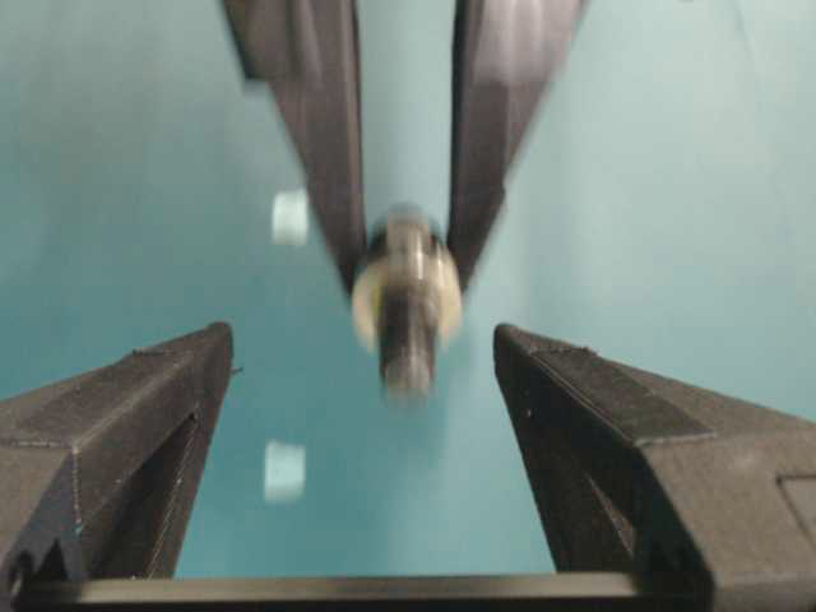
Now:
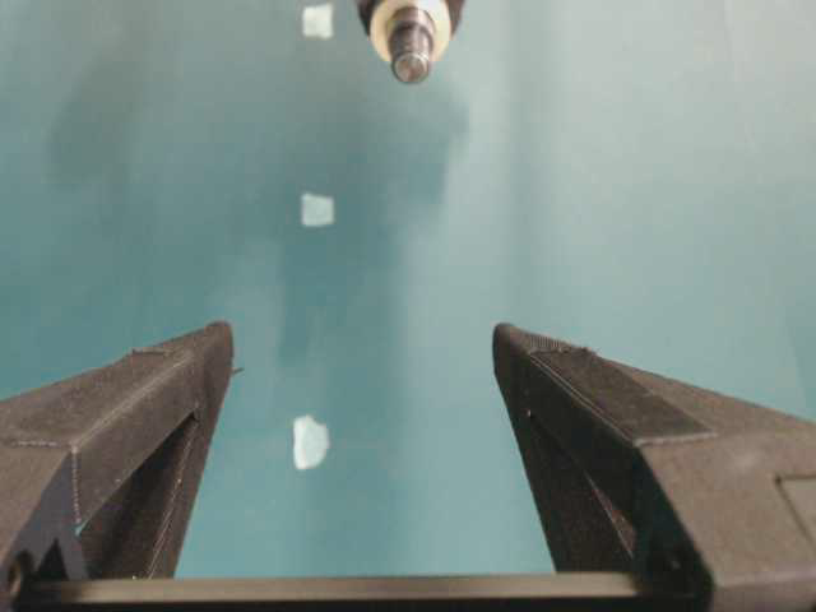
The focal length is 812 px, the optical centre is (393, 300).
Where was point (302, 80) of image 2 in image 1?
[268, 288]
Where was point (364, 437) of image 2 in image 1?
out of view
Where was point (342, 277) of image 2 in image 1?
[313, 566]
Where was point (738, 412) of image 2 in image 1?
on the gripper
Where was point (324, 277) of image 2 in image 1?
[290, 567]
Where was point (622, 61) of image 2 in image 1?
[665, 256]
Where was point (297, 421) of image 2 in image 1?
out of view
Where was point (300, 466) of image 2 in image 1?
out of view
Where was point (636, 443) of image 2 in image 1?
on the gripper
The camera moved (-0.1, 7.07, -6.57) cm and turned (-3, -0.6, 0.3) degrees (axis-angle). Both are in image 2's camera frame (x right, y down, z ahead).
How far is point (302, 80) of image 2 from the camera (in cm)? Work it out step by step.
In image 1: (268, 288)
Lens distortion: small
Without the rotation = (268, 288) rotated by (3, 0.6, -0.3) degrees = (276, 246)
Disparity in y = 246 − 80 = 166 px
Pixels from centre = 246 − 300 = -54 px
Depth = (focal length × move down − pixels from centre × move ahead) ÷ disparity = (812 × 7.07 − (-54) × (-6.57)) ÷ 166 = (5740.84 − 354.78) ÷ 166 = 5386.06 ÷ 166 = 32.4 cm
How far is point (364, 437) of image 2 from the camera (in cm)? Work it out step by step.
In image 1: out of view, so can't triangulate
Depth ≈ 27.4 cm
